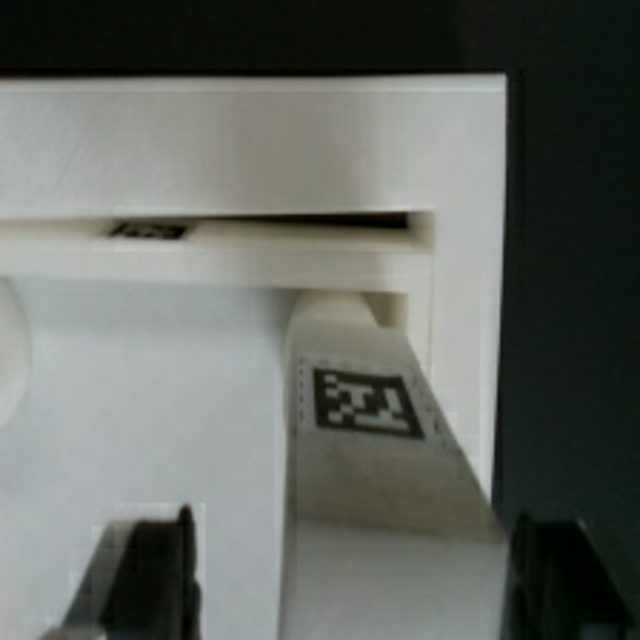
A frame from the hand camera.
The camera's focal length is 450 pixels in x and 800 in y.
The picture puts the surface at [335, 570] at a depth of 65 mm.
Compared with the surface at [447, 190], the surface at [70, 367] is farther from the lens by 22 mm.
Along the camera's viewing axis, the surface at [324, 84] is 120 mm out.
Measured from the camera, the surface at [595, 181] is 157 mm away.
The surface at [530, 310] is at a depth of 161 mm.
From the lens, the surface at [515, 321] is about 161 mm away.
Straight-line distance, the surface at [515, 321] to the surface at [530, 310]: 5 mm.
